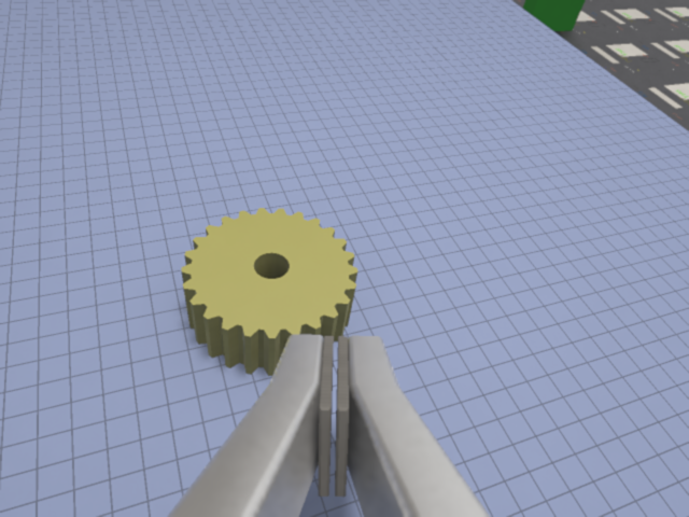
Question: How distant is the spot at (671,261) from the gear at (258,301)?
Answer: approximately 17.9 cm

Question: How distant is the spot at (649,305) from the spot at (322,99)?
Answer: approximately 18.4 cm

Question: How distant is the spot at (61,227) from the spot at (412,191)?
Answer: approximately 14.4 cm

Question: How distant is the spot at (634,141) from the spot at (20,362)?
Answer: approximately 30.6 cm

Question: am i right that the spot at (412,191) is further from camera than the spot at (322,99)
Answer: no

Question: Does the gear at (258,301) or the spot at (649,305) sit farther from the camera?
Answer: the spot at (649,305)

Question: If you measured from the camera, would the spot at (20,362) or the spot at (61,227) be closer?
Answer: the spot at (20,362)

